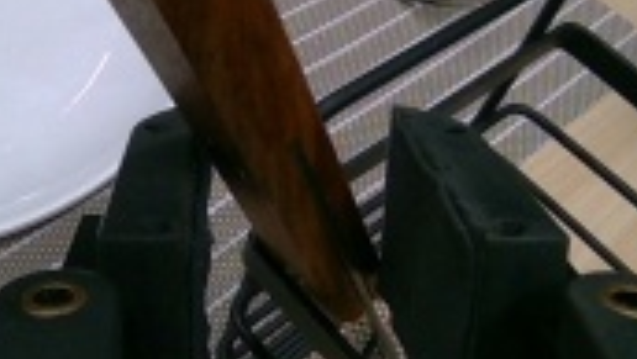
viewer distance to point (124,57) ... 0.28 meters
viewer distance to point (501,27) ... 0.34 meters
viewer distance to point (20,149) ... 0.25 meters
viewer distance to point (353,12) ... 0.32 meters
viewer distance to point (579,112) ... 0.32 meters
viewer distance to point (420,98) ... 0.31 meters
